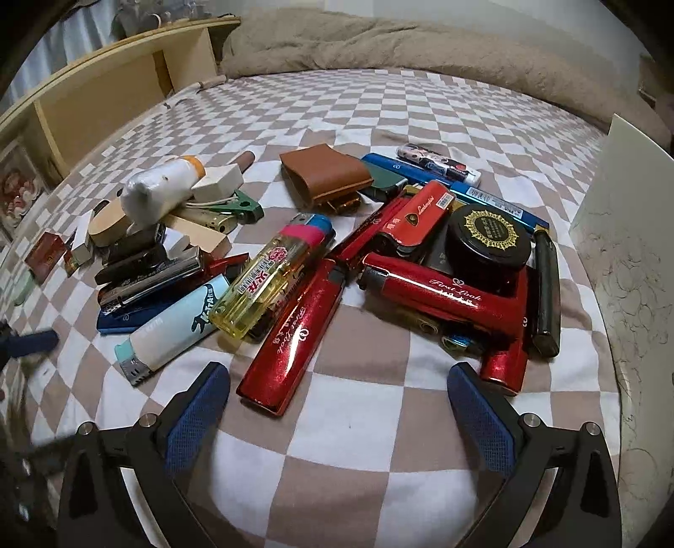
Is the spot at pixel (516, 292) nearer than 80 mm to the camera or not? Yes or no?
No.
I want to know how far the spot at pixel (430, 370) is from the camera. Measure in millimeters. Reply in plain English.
Roughly 105 mm.
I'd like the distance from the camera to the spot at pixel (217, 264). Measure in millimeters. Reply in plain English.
The depth is 142 mm.
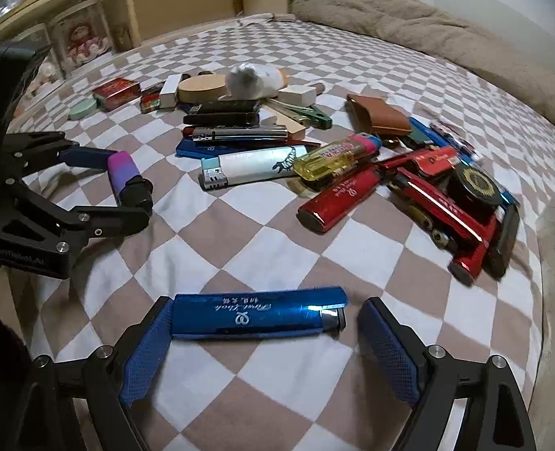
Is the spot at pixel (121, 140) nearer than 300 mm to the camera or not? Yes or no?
Yes.
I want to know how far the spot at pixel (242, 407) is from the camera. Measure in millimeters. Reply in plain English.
Roughly 83 mm.
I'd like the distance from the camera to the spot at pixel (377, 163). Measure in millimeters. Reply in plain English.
The depth is 185 mm.
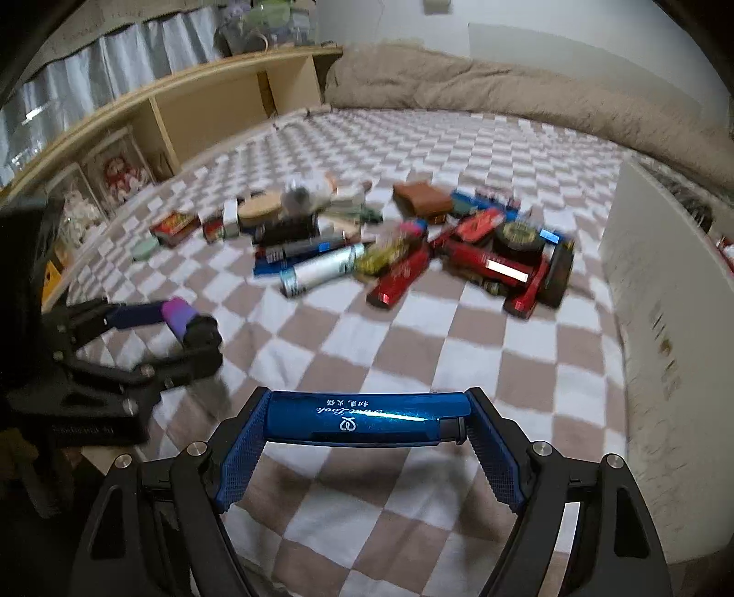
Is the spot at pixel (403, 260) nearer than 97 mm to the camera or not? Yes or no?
No.
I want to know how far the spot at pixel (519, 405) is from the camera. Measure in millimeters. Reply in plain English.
Roughly 141 mm.
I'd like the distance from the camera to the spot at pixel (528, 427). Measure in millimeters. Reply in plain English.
The depth is 130 mm.
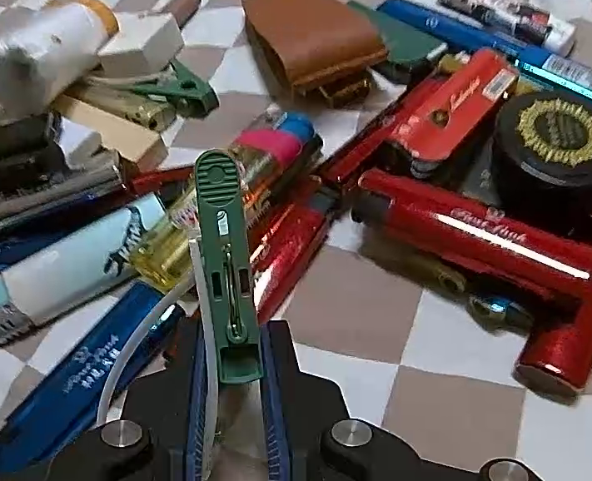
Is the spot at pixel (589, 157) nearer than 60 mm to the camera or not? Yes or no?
No.
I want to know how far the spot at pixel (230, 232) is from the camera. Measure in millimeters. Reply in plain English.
Roughly 114 mm.
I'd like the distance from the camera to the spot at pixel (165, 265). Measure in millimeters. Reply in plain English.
The depth is 161 mm.
